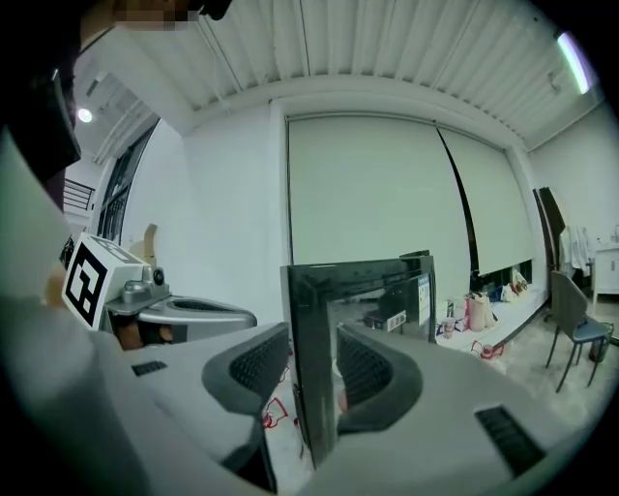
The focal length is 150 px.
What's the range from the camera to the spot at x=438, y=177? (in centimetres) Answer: 109.3 centimetres.
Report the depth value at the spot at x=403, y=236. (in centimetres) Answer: 108.3 centimetres.
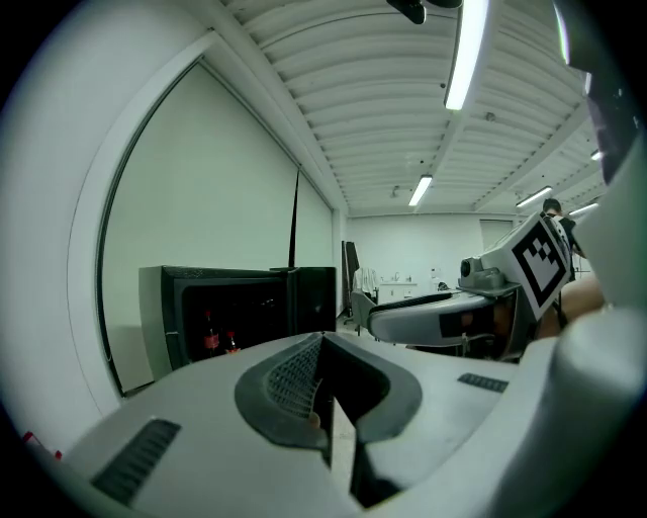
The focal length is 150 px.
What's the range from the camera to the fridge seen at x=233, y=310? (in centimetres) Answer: 48.2 centimetres.
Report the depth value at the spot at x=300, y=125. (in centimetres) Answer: 152.6 centimetres.
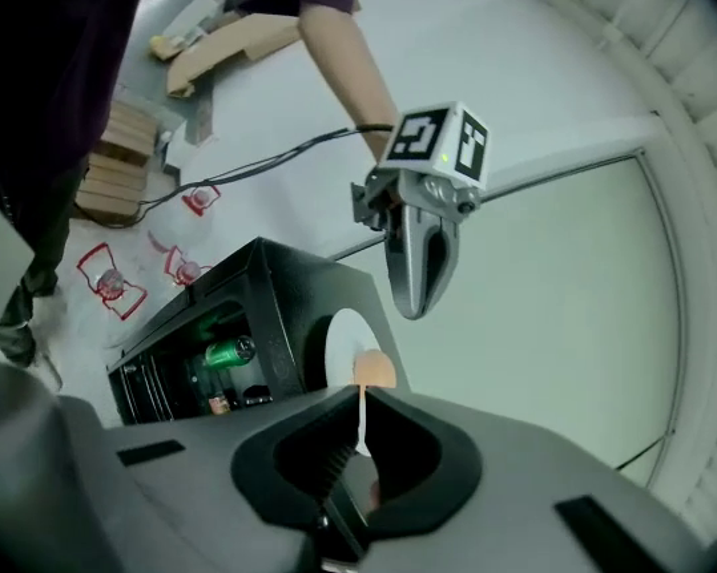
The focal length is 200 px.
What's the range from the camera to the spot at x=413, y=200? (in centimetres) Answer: 16.1 centimetres.
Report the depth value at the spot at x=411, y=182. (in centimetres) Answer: 15.9 centimetres.
